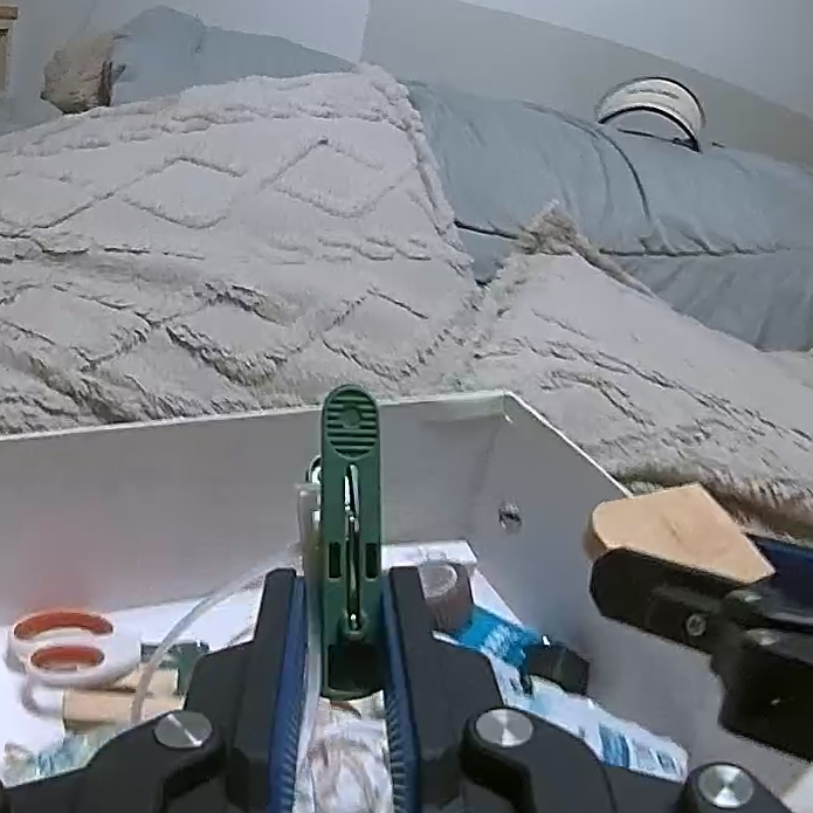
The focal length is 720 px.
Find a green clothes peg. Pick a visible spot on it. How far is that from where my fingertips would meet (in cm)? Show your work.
Where the fingertips would meet: pixel (333, 595), depth ≈ 13.1 cm
Green clothes peg: pixel (349, 531), depth ≈ 11.8 cm
Forward = object depth - fingertip depth = 11.8 - 13.1 = -1.3 cm
Right of the fingertips ≈ 0.3 cm
Down from the fingertips ≈ -1.4 cm
Total distance = √(forward² + right² + down²) = √((-1.3)² + 0.3² + (-1.4)²) = 1.9 cm
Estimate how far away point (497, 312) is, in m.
0.66
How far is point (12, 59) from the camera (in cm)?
97.3
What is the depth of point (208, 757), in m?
0.07
